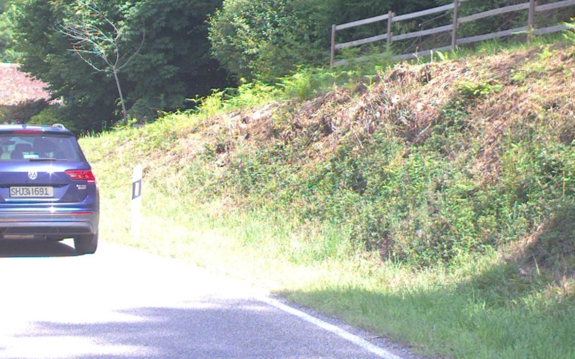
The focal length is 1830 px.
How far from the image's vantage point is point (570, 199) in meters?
19.4

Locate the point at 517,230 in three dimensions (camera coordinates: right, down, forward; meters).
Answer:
(2.61, 0.58, 20.79)

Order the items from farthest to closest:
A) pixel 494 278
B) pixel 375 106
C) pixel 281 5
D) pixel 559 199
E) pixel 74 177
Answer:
pixel 281 5 > pixel 375 106 > pixel 74 177 > pixel 559 199 > pixel 494 278

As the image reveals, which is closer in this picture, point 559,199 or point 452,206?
point 559,199

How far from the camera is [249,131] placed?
113ft

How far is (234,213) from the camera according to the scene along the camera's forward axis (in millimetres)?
31129

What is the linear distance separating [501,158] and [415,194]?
1.65 meters

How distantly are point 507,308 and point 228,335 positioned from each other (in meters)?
2.50

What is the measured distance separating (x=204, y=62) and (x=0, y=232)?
32909mm

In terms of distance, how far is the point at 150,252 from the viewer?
23.2m

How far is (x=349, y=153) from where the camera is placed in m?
28.3

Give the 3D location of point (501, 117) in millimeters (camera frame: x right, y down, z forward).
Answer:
(2815, -812, 24128)

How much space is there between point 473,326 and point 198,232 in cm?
1253

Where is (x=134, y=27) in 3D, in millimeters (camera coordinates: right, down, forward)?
(-4410, -4376, 52891)

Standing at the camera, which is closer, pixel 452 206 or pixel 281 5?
pixel 452 206

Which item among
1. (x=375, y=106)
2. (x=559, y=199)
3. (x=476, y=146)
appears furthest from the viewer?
(x=375, y=106)

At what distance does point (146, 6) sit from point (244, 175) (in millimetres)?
21413

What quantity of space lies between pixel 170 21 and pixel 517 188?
3228 cm

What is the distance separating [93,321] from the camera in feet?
49.1

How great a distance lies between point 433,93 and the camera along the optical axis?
26.7 m

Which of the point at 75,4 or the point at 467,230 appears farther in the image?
the point at 75,4

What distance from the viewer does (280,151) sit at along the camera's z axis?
3203 cm

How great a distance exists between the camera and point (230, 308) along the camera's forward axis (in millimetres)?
16083
